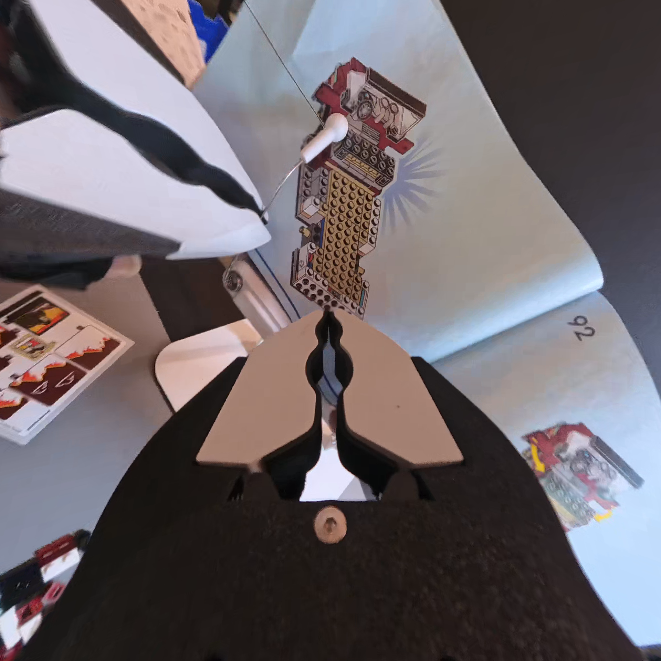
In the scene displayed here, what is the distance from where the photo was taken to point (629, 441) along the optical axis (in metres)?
0.11

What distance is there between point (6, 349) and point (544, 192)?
33.4cm

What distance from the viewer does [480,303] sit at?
0.363ft

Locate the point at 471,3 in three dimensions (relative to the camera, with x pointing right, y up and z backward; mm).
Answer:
(55, 128, -109)

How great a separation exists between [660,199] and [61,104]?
19.8 centimetres

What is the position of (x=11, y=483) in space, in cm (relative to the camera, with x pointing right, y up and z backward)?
(-20.2, -9.7, -17.5)

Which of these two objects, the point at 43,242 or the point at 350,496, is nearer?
the point at 43,242

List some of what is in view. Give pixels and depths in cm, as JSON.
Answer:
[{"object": "sticker sheet", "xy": [46, 361], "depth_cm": 21.1}]

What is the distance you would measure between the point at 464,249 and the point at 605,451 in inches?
3.86

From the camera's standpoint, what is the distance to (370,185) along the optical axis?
0.12m

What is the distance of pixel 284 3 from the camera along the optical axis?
114mm

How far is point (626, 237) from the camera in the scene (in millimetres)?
104

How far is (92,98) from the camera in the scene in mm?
78

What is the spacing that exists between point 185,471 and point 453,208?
122 millimetres

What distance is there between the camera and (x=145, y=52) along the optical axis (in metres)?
0.09

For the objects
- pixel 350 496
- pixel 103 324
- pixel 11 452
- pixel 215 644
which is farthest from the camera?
pixel 350 496

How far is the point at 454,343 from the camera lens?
12.1 centimetres

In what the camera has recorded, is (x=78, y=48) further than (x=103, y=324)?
No
